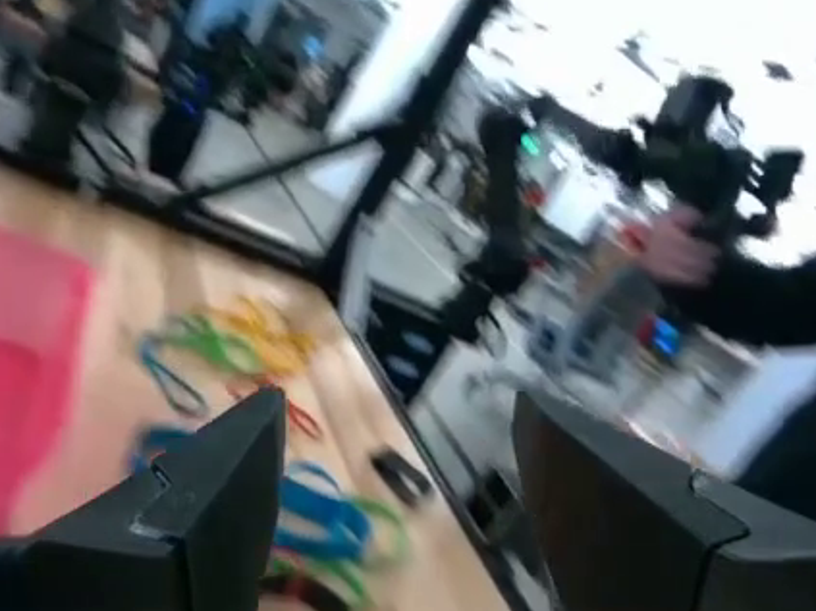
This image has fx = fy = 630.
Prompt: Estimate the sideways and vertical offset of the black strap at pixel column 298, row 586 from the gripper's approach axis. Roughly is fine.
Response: left 4 centimetres, down 20 centimetres

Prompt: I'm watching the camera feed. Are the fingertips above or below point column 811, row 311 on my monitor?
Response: below

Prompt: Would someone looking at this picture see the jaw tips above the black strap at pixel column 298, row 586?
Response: yes

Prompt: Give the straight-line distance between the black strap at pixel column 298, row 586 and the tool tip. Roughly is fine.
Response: 26 centimetres

